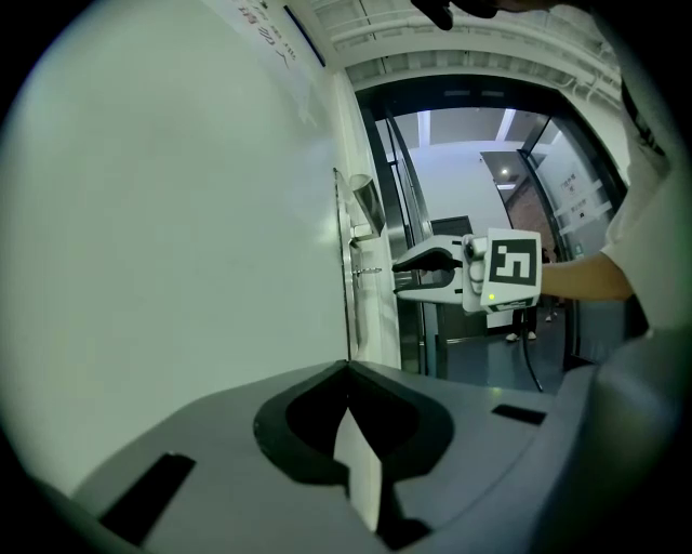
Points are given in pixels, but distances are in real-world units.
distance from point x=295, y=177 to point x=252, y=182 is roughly sixty-eight millimetres
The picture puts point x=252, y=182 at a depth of one hundred one millimetres.
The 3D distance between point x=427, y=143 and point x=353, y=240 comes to four thousand six hundred eighty-two millimetres.
